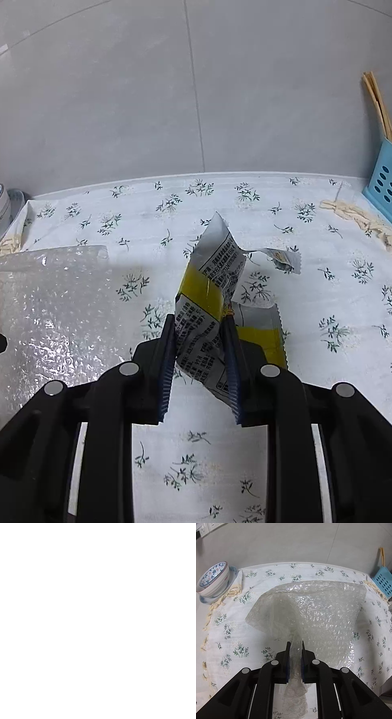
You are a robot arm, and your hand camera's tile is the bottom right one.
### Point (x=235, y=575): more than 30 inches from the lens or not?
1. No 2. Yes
1

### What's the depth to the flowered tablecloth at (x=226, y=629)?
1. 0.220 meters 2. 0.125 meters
1

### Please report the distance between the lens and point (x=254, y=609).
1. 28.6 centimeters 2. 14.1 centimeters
2

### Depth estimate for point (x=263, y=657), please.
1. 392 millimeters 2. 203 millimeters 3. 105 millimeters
2

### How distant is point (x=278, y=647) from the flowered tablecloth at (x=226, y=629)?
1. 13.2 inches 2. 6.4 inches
2

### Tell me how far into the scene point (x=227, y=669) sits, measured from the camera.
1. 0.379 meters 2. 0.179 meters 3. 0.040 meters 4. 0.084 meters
2

